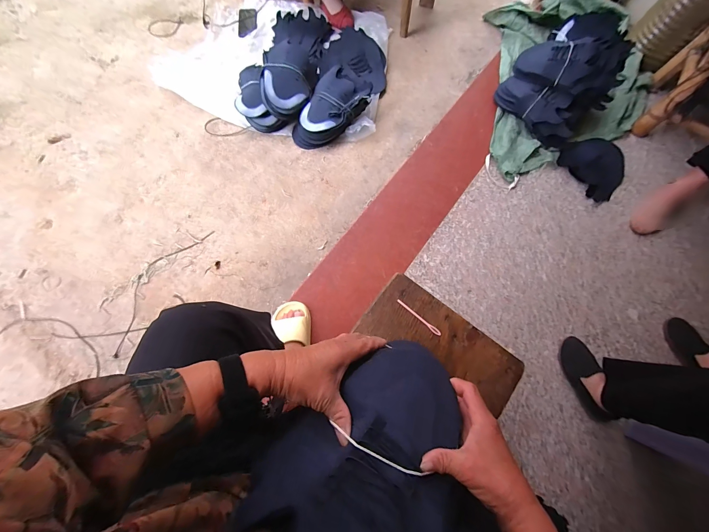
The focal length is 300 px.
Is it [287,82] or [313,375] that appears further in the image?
[287,82]

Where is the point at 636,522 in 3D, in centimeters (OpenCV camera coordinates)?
(69.7, 63.4, 74.0)

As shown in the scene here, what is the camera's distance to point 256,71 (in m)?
1.061

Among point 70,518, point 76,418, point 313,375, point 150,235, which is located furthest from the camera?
point 150,235

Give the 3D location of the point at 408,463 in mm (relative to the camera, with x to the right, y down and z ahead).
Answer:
(53, 194, 294)

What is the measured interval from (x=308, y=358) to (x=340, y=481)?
4.59 inches

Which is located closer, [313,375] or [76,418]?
[76,418]

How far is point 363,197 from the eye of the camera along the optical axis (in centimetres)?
97.8

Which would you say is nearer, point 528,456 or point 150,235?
point 528,456

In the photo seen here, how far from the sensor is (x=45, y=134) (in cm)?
107.0

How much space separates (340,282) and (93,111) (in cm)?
113.7

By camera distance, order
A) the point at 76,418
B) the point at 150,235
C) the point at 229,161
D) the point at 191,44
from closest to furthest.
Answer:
the point at 76,418 → the point at 150,235 → the point at 229,161 → the point at 191,44

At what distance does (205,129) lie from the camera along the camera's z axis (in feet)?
3.573

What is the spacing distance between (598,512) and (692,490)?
206 millimetres

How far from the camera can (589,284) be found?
930mm

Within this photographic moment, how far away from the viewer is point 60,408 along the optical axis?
21.1 cm

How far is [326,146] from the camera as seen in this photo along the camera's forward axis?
3.468 ft

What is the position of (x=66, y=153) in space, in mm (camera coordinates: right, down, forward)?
(-1014, -394, 1053)

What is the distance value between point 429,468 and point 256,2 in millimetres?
1694

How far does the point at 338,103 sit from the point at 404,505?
1048 millimetres

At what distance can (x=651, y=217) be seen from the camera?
99.0 cm

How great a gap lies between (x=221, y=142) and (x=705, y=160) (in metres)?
1.540

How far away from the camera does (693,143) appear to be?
1.100 m
